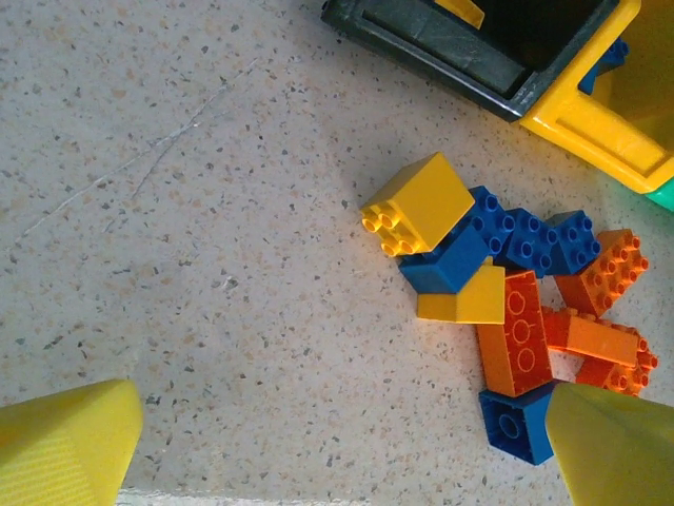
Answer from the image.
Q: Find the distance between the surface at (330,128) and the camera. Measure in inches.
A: About 8.1in.
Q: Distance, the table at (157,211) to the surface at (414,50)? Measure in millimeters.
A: 138mm or so.
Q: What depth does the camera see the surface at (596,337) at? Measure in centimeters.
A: Roughly 23.4cm.
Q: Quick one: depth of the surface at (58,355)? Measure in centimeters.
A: 15.2cm.
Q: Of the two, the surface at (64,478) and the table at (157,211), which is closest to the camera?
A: It looks like the surface at (64,478) is nearer.
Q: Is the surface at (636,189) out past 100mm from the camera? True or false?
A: True
